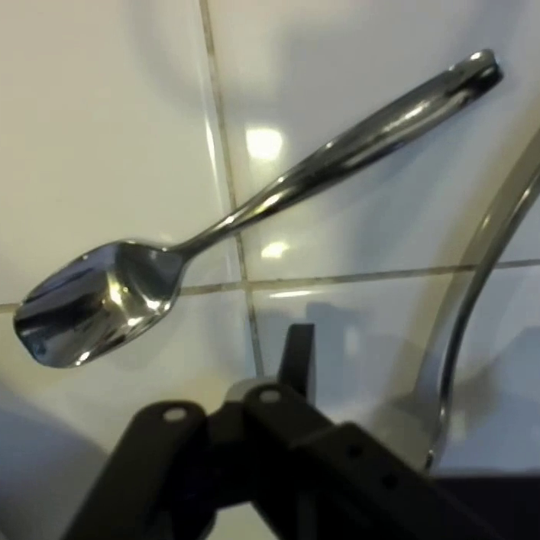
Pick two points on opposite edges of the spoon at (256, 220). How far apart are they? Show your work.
True size: about 13.4 cm
Edge pixels: (20, 342), (417, 137)
Apparent size = sqrt((417 - 20)^2 + (342 - 137)^2) = 447 px
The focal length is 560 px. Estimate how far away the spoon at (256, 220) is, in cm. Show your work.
Distance = focal length * true size / apparent size = 560 * 13.4 / 447 = 16.8 cm
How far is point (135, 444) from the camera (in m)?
0.102
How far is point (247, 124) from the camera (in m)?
0.171
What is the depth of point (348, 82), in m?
0.168
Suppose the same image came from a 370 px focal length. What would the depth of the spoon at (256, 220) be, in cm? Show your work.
Distance = focal length * true size / apparent size = 370 * 13.4 / 447 = 11.1 cm
